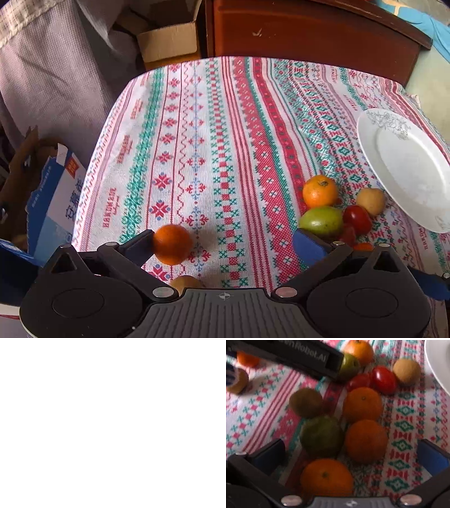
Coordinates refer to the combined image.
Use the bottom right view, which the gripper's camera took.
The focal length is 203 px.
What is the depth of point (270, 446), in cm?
11.3
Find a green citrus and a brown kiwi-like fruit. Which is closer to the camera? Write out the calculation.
Green citrus: at (322, 436), depth ≈ 14.2 cm
Brown kiwi-like fruit: at (305, 402), depth ≈ 16.8 cm
Compare the depths: 14.2 < 16.8
Closer to the camera: green citrus
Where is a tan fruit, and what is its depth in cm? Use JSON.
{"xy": [407, 371], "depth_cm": 19.2}
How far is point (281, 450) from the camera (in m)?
0.129
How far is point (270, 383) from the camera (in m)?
0.206
